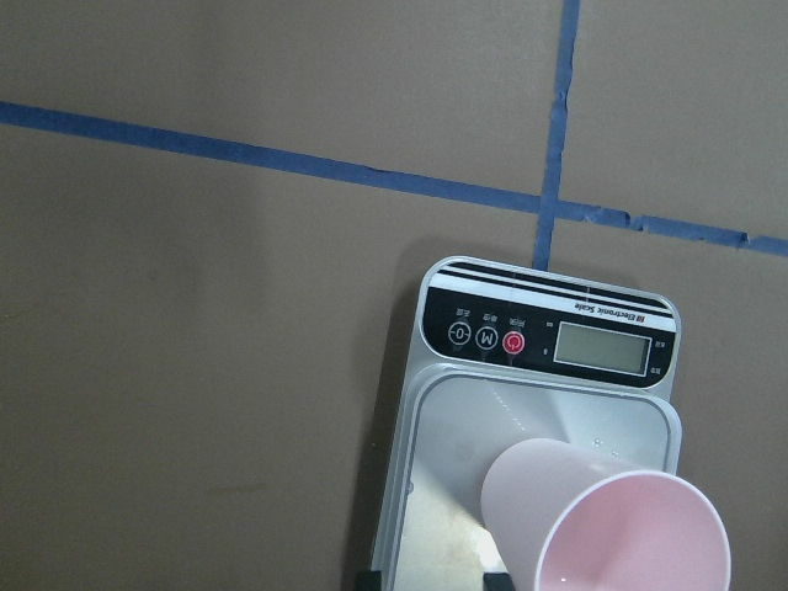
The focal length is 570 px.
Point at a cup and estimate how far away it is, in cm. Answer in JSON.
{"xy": [579, 520], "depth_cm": 27.5}
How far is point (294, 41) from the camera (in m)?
0.288
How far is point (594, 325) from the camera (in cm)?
30.3
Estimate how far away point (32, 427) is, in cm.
27.3
